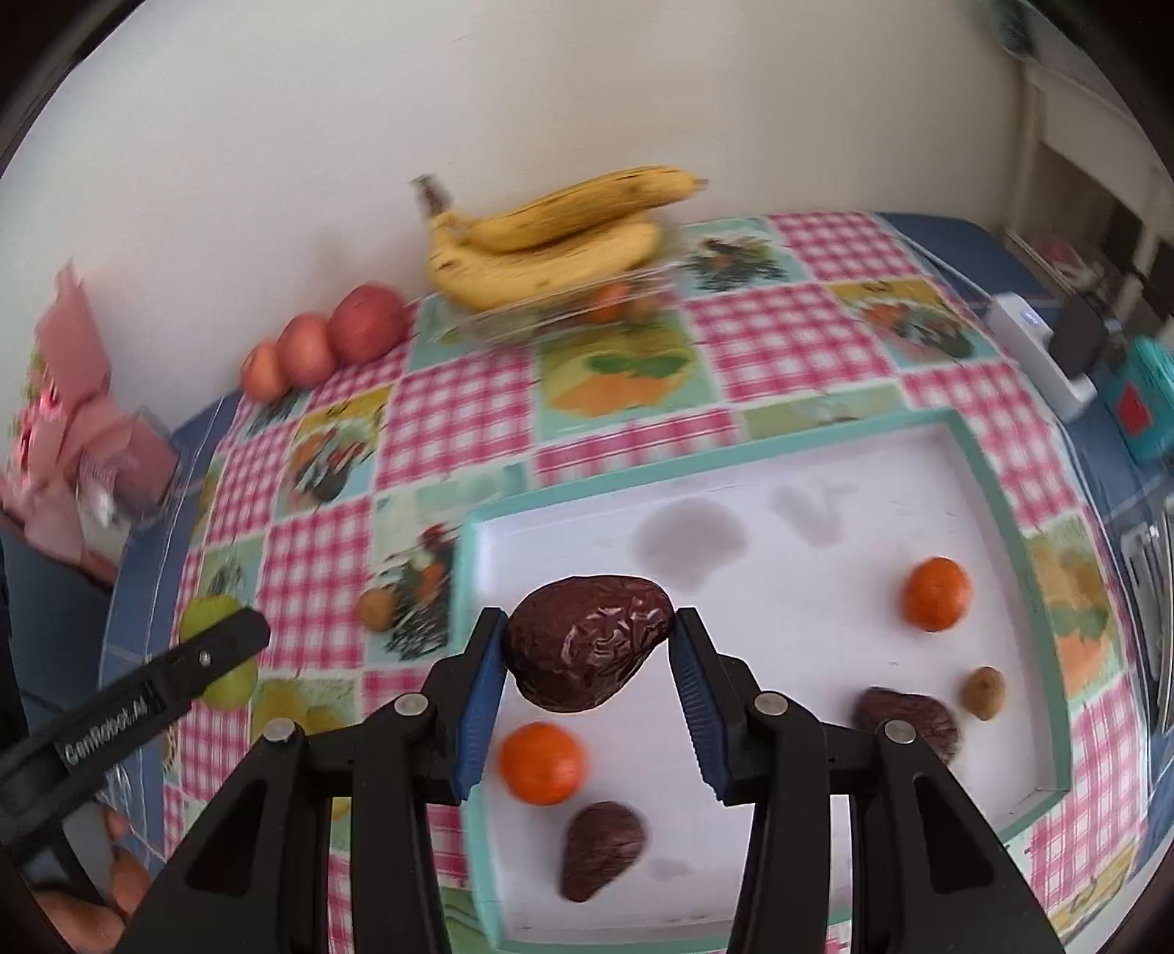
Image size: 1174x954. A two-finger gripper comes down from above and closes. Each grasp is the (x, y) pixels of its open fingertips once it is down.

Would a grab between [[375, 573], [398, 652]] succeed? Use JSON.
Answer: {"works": true}

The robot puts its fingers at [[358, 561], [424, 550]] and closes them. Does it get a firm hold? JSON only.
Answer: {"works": false, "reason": "misses"}

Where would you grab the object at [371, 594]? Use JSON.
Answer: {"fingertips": [[351, 612], [419, 608]]}

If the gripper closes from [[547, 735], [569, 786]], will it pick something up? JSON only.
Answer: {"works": false, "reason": "too_narrow"}

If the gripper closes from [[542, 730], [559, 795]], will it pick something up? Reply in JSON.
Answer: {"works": false, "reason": "too_narrow"}

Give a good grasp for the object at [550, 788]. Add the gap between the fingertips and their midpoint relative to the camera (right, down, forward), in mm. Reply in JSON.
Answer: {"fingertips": [[536, 702], [565, 822]], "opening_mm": 60, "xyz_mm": [-16, 119, 183]}

